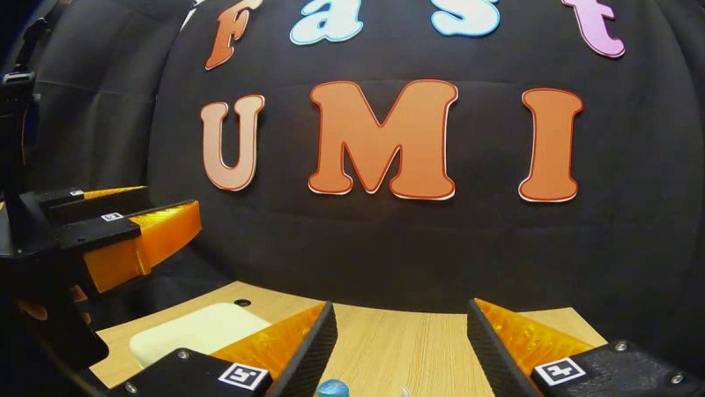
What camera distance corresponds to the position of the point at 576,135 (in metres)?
0.504

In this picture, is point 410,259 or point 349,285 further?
point 349,285

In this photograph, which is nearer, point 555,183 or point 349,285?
point 555,183

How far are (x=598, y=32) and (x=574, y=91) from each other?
10.05 inches

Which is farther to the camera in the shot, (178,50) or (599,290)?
(178,50)

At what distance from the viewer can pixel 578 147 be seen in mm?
508

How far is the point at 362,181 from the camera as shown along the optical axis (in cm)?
69.9

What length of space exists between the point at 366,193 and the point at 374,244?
6.19 inches

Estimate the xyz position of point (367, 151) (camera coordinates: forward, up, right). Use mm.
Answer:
(677, 130, 36)

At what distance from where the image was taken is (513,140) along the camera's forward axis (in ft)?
1.849

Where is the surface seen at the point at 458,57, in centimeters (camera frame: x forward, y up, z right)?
(57.0, 38.8, 24.7)

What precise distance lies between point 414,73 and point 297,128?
0.347 meters

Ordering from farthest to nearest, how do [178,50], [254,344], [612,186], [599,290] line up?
[178,50] → [599,290] → [612,186] → [254,344]

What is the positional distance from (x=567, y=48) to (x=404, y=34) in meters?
0.436

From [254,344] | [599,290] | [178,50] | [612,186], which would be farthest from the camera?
[178,50]

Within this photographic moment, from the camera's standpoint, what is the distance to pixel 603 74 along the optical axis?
43.5 cm

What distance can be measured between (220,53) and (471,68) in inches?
33.69

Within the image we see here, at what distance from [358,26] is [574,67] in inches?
23.48

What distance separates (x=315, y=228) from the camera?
0.781 metres

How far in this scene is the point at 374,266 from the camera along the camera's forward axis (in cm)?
75.5

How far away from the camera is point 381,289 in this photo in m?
0.771

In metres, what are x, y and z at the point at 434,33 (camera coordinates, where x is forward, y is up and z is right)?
(0.580, 0.476, 0.192)

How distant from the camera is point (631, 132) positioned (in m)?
0.437
